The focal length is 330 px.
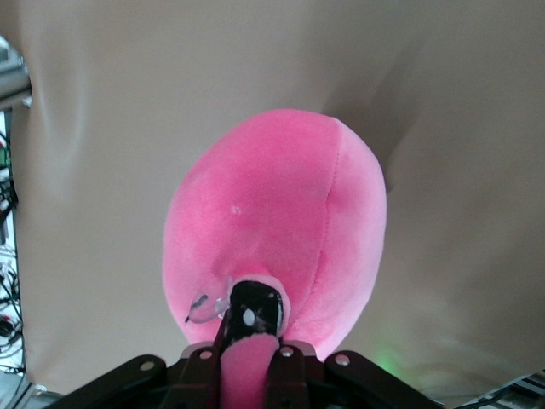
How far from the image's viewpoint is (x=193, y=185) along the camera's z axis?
17.6 cm

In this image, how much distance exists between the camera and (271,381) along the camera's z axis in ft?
0.315

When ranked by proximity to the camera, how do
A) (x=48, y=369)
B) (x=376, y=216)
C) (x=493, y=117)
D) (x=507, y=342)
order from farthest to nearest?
(x=48, y=369) > (x=507, y=342) > (x=493, y=117) > (x=376, y=216)

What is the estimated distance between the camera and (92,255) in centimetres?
71.9

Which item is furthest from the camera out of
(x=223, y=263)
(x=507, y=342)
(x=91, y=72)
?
(x=507, y=342)

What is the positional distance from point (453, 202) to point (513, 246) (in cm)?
15.1

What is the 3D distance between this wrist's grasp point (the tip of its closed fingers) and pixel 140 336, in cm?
85.9

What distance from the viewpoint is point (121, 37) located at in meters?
0.446

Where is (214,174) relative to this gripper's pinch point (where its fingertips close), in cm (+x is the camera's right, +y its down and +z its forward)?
(-2.1, -7.6, 0.8)

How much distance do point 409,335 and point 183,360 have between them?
2.448 ft

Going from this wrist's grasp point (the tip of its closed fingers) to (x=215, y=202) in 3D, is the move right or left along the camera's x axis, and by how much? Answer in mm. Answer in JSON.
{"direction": "left", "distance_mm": 19}

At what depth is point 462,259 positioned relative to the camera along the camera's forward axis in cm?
59.6

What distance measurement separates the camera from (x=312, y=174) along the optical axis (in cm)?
16.9

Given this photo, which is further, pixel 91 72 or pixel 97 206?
pixel 97 206

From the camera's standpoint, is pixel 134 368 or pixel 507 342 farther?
pixel 507 342

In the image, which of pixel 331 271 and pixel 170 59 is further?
pixel 170 59

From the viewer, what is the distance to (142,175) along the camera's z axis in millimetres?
577

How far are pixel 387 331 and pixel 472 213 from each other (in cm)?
35.0

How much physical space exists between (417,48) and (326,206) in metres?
0.349

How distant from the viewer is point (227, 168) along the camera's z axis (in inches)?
6.71

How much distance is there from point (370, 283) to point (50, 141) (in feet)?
1.954

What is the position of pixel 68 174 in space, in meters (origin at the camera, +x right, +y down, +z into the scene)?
(-0.376, -0.058, 0.597)

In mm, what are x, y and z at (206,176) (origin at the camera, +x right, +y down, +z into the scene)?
(-36, -15, 174)

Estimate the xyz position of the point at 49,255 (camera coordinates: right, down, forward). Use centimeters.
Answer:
(-50.9, 11.2, 73.9)

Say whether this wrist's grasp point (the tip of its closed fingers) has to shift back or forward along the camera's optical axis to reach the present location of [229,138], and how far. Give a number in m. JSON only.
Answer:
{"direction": "forward", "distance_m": 0.022}

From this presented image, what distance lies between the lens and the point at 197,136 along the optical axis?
52.0 cm

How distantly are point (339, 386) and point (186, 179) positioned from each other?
5.15 inches
